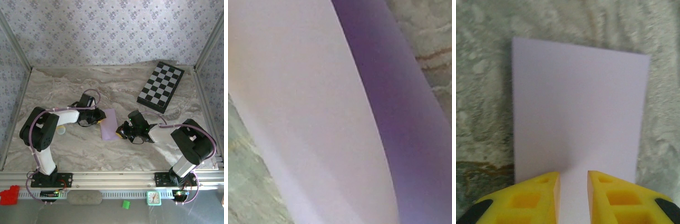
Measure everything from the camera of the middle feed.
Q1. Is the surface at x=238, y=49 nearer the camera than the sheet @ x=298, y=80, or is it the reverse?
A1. the sheet @ x=298, y=80

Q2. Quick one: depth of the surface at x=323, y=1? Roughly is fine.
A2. 101 mm

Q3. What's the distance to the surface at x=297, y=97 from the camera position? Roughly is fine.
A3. 131 mm

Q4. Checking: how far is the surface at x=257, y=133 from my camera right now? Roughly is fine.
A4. 174 mm

